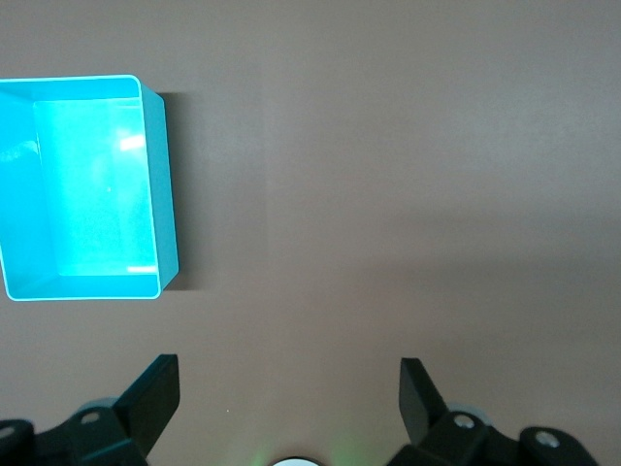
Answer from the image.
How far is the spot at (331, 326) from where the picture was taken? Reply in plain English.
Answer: Its depth is about 67.3 centimetres.
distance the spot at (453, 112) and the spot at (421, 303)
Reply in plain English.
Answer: It's about 32.4 centimetres.
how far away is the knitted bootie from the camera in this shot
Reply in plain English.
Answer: I don't see any knitted bootie in this image.
